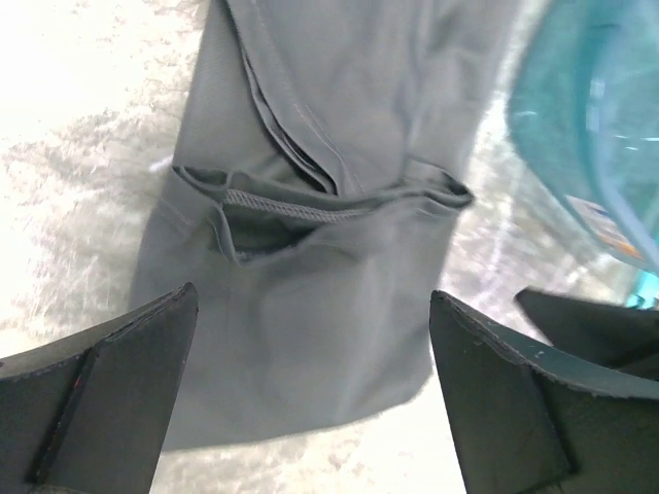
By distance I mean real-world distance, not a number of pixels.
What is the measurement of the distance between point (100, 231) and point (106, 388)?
5.19 inches

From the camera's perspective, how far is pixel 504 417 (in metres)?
0.086

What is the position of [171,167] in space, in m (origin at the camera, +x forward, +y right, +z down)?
(0.204, -0.080, -0.042)

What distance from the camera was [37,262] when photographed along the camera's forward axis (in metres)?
0.189

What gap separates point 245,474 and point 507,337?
0.248 m

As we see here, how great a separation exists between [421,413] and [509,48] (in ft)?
1.016

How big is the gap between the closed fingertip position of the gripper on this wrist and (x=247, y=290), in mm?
105

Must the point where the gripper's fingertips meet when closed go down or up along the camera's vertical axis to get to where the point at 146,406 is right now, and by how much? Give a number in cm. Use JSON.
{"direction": "down", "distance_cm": 2.5}

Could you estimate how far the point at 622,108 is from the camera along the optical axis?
15.74 inches

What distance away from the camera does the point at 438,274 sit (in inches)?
12.11

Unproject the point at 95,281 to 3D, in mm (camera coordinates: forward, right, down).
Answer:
(203, -118, 16)

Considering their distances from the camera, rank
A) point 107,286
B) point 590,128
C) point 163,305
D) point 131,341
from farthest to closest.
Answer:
point 590,128 > point 107,286 > point 163,305 > point 131,341

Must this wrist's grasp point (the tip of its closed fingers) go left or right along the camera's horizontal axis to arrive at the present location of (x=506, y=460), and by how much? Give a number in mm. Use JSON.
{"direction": "right", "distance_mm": 44}

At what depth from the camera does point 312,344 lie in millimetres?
268

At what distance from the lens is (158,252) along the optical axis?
8.44 inches

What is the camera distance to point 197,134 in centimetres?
21.0

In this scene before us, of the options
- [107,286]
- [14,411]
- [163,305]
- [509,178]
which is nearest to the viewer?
[14,411]

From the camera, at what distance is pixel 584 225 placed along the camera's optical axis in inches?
15.43

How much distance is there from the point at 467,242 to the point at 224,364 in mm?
213

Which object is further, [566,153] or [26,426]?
[566,153]

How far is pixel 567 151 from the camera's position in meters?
0.271

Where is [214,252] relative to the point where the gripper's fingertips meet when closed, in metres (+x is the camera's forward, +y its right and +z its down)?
(0.080, -0.058, -0.016)

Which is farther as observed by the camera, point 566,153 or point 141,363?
point 566,153

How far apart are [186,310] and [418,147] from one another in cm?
19.4

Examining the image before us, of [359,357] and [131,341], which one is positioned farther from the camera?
[359,357]

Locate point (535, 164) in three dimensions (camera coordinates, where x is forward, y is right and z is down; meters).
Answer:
(0.332, 0.173, -0.071)

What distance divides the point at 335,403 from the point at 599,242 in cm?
33.2
